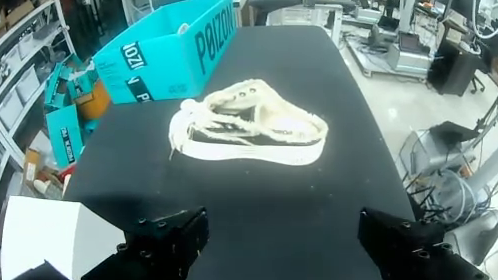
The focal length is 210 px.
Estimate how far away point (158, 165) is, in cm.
33.3
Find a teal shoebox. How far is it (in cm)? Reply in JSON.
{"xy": [162, 59], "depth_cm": 36.1}
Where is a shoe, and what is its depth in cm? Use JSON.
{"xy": [222, 119], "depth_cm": 27.4}
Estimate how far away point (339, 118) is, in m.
0.408
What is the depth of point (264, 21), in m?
1.276
